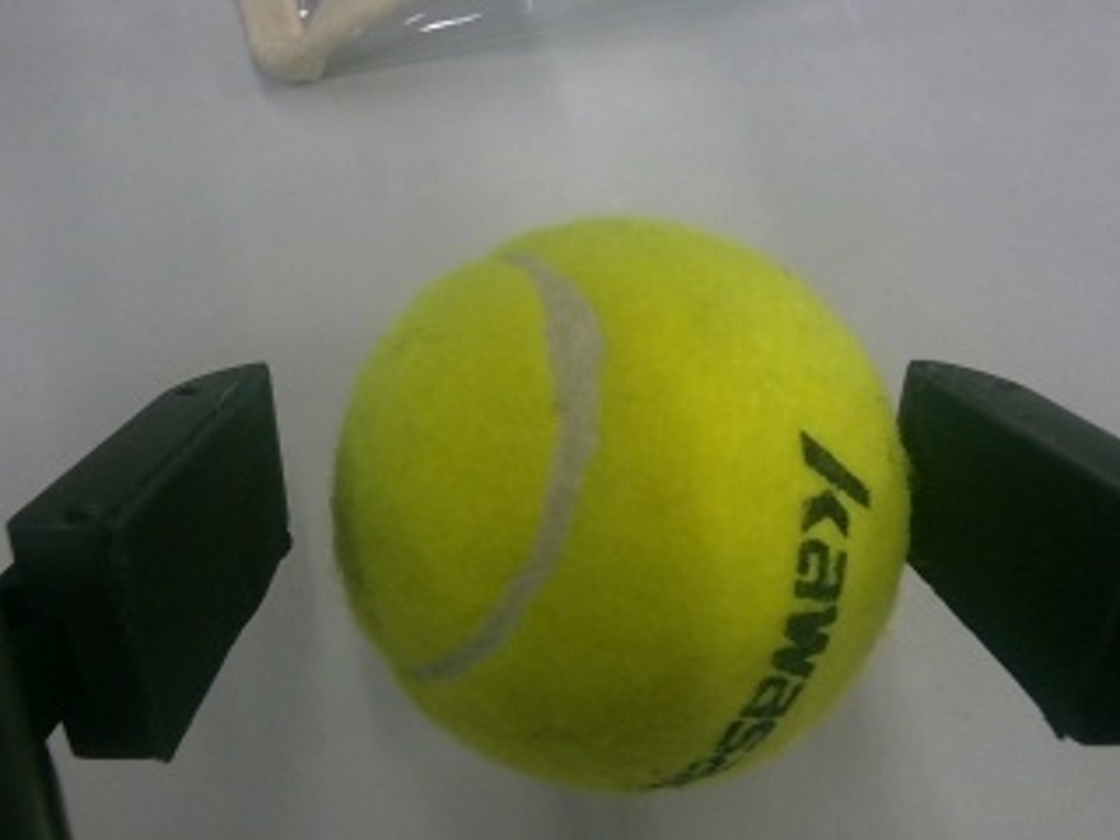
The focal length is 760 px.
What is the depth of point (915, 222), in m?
0.132
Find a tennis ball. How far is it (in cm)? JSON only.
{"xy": [621, 470], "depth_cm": 6.5}
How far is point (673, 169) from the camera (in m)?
0.135
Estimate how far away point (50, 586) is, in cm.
6.5
